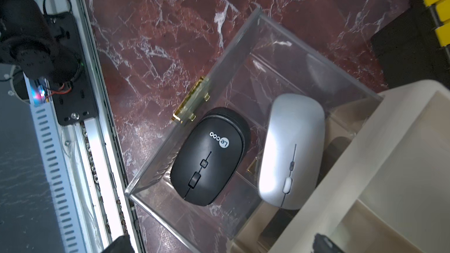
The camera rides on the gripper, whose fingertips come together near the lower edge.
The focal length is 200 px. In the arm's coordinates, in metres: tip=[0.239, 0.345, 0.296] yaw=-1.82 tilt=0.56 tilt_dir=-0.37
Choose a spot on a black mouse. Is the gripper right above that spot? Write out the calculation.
Black mouse: pixel (213, 151)
Where the gripper would land: (214, 198)
Offset right in the picture ≈ -0.002 m
Offset up in the picture ≈ 0.043 m
Picture right, in the arm's axes = (cos(yaw), sin(yaw)) = (cos(-1.82), sin(-1.82)) = (-0.247, -0.969)
Picture up, in the arm's axes = (-sin(yaw), cos(yaw)) = (0.969, -0.247)
Move = offset right * picture right + offset up * picture up = -0.002 * (-0.247, -0.969) + 0.043 * (0.969, -0.247) = (0.042, -0.009) m
Target = tip + move = (0.239, 0.345) + (0.042, -0.009) = (0.281, 0.336) m
Distance to move = sqrt(0.042^2 + (-0.009)^2) = 0.043 m
Lined up (within 0.02 m)? 0.043 >= 0.02, so no
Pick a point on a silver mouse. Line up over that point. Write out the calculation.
Silver mouse: pixel (294, 144)
Where the gripper would land: (214, 198)
Offset right in the picture ≈ 0.077 m
Offset up in the picture ≈ 0.051 m
Picture right, in the arm's axes = (cos(yaw), sin(yaw)) = (cos(-1.82), sin(-1.82)) = (-0.247, -0.969)
Picture up, in the arm's axes = (-sin(yaw), cos(yaw)) = (0.969, -0.247)
Move = offset right * picture right + offset up * picture up = 0.077 * (-0.247, -0.969) + 0.051 * (0.969, -0.247) = (0.030, -0.087) m
Target = tip + move = (0.239, 0.345) + (0.030, -0.087) = (0.269, 0.258) m
Distance to move = sqrt(0.030^2 + (-0.087)^2) = 0.092 m
Lined up to begin with (within 0.02 m)? 0.092 >= 0.02, so no
